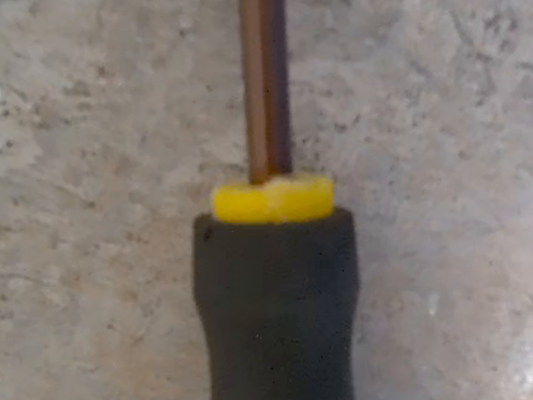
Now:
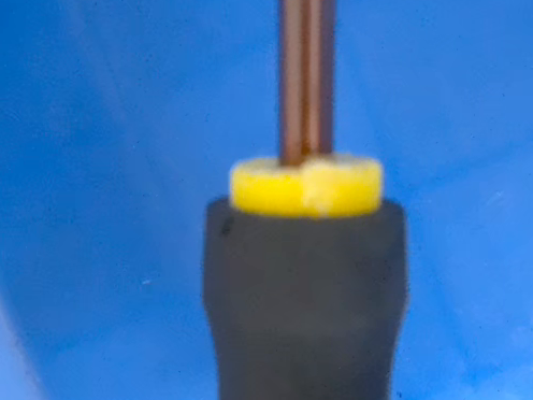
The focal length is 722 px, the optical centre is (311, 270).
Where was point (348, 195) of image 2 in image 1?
moved
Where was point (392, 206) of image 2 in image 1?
moved
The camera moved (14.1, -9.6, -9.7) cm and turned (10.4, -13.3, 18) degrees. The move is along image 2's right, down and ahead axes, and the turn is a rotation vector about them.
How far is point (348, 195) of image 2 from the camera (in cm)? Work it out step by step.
In image 1: it moved, so can't triangulate
Estimated depth ≈ 7.2 cm
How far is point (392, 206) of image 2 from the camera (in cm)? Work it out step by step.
In image 1: it moved, so can't triangulate
Estimated depth ≈ 7.4 cm
